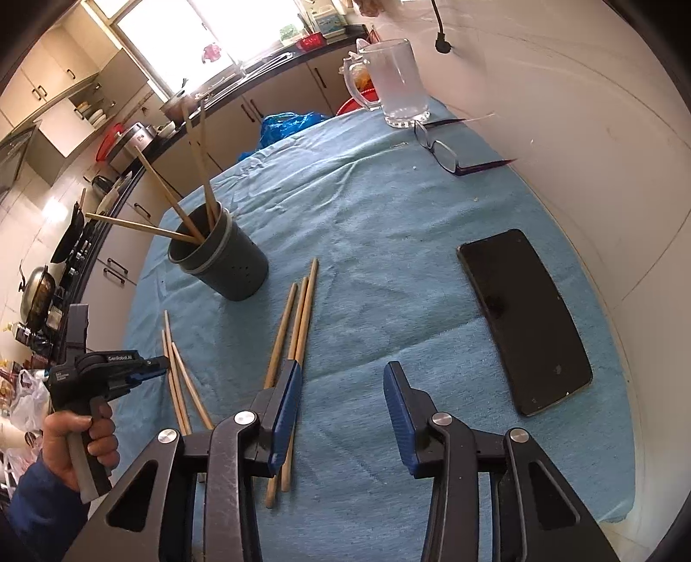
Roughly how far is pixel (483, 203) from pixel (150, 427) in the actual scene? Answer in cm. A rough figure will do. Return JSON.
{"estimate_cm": 51}
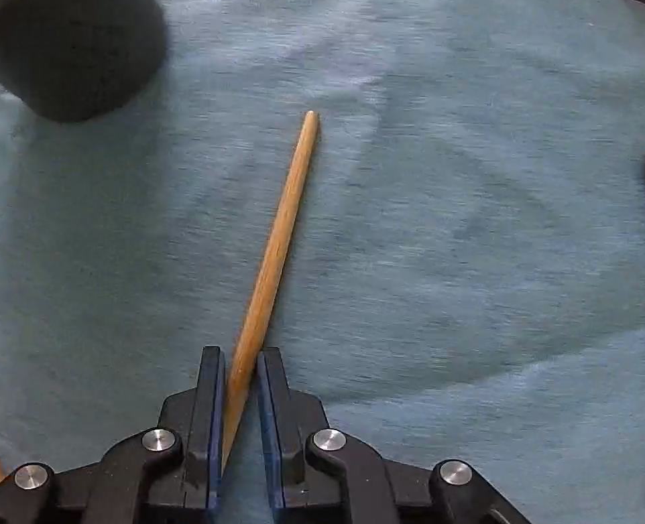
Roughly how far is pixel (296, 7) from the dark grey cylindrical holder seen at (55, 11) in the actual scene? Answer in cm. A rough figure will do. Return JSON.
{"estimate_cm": 10}
